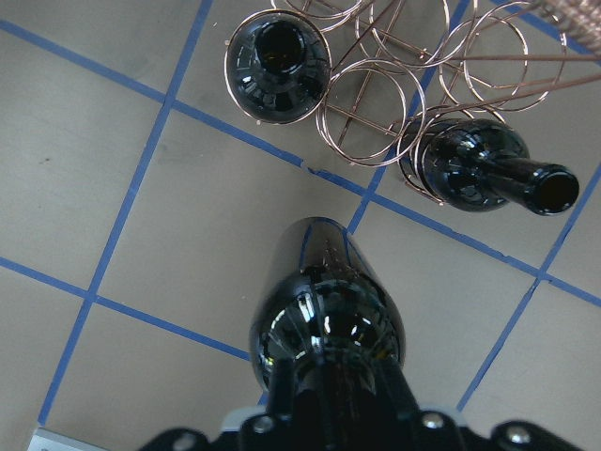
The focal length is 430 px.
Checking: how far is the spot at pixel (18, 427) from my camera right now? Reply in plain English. The distance from the camera to the spot at pixel (18, 427) is 53.1 cm.
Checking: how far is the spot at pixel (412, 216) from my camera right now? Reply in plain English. The distance from the camera to the spot at pixel (412, 216) is 49.8 cm.
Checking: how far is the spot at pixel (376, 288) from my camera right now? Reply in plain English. The distance from the camera to the spot at pixel (376, 288) is 20.1 cm.
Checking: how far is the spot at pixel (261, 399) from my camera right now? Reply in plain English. The distance from the camera to the spot at pixel (261, 399) is 53.5 cm.
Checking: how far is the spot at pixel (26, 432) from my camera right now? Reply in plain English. The distance from the camera to the spot at pixel (26, 432) is 53.4 cm.
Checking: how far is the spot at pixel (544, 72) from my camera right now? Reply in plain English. The distance from the camera to the spot at pixel (544, 72) is 46.8 cm.
